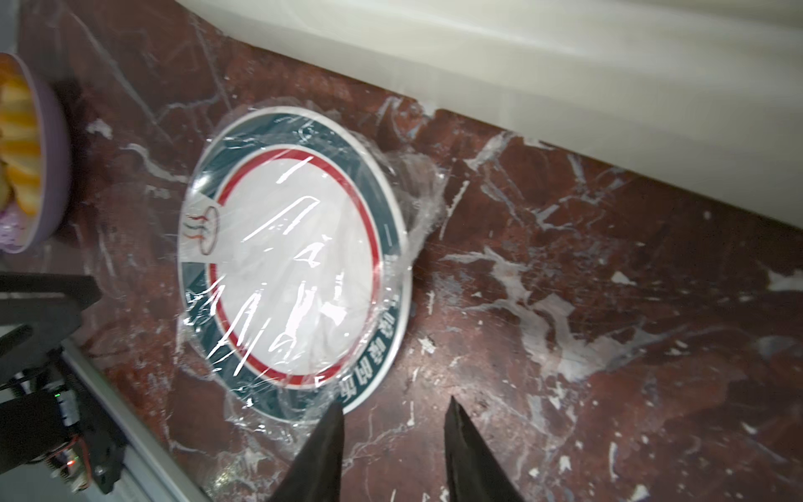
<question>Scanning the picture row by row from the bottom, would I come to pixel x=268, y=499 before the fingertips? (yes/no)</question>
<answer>Yes</answer>
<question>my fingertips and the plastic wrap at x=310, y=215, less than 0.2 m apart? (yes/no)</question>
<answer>Yes</answer>
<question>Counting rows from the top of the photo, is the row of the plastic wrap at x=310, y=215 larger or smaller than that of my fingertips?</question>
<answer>Smaller</answer>
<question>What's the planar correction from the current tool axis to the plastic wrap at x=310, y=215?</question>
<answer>0.053 m to the left / 0.027 m up</answer>
